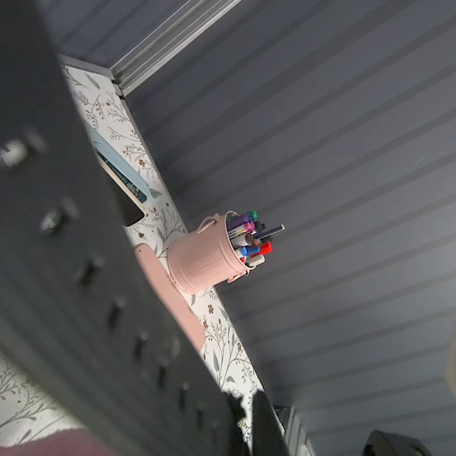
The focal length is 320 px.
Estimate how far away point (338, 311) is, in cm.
60.4
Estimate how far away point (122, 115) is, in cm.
55.4
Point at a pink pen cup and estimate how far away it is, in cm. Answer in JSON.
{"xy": [202, 259], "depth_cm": 47.9}
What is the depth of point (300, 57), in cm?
53.4
